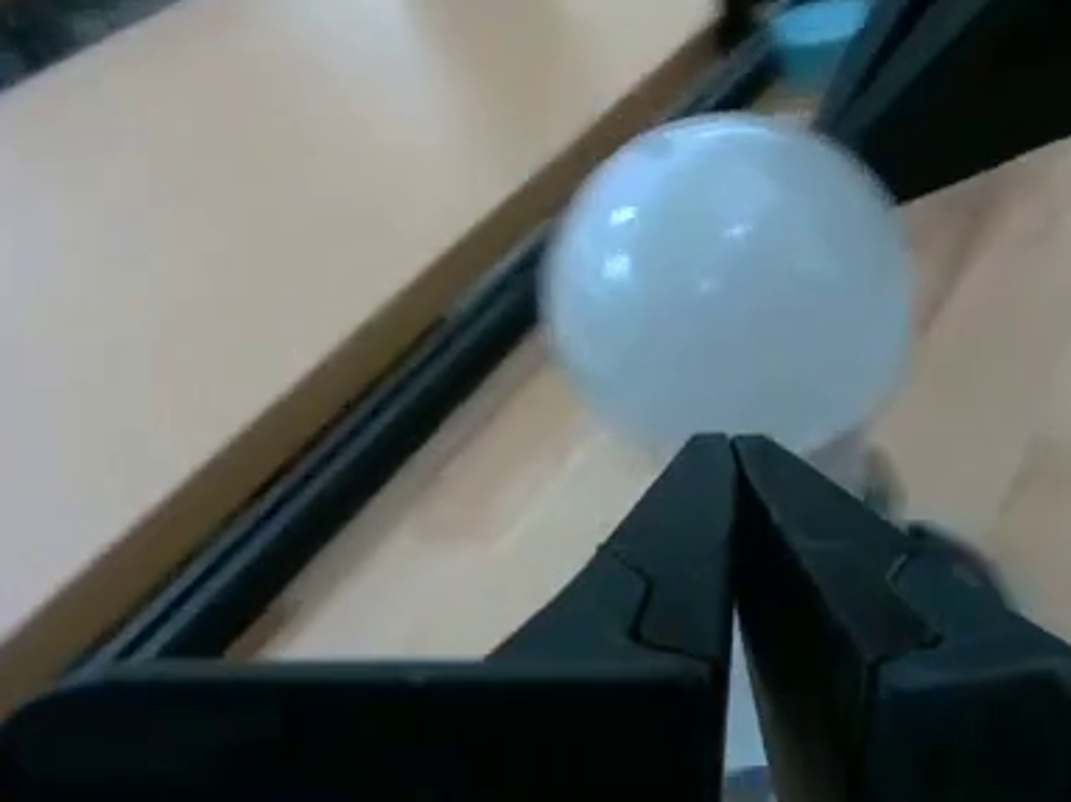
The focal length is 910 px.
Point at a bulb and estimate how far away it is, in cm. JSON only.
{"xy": [731, 266], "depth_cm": 12.3}
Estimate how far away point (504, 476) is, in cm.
31.5
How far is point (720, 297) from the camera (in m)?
0.123
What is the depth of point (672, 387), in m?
0.125
